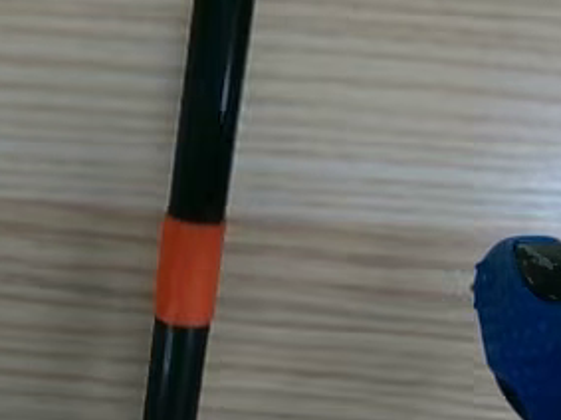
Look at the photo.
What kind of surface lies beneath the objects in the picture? A surface with a wood-grain pattern
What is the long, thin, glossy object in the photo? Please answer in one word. Rod
How far away from the viewer does the point at <36, 157> sit? Roughly is fine. Answer in a sentence. The distance from the camera to the point at <36, 157> is 0.17 meters.
Please tell me the depth of the point at <82, 4> as seen from the camera. Roughly is fine. Tell me briefly. The scene depth at the point at <82, 4> is 0.16 meters.
Could you tell me how far apart the black charging rod at <205, 119> and the point at <228, 375> really are? Roughly is fine. Answer in a sentence. The direct distance between the black charging rod at <205, 119> and the point at <228, 375> works out to 0.08 meters.
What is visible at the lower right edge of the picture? A blue and black rounded tip
Which is the far one, the black charging rod at <205, 119> or the point at <121, 343>? Answer in a sentence. Of the black charging rod at <205, 119> and the point at <121, 343>, the one with the larger depth is the point at <121, 343>.
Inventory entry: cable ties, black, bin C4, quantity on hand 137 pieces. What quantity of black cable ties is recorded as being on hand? The recorded quantity on hand is 137 pieces.
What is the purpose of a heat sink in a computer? A heat sink draws heat away from components such as the processor to keep them cool.
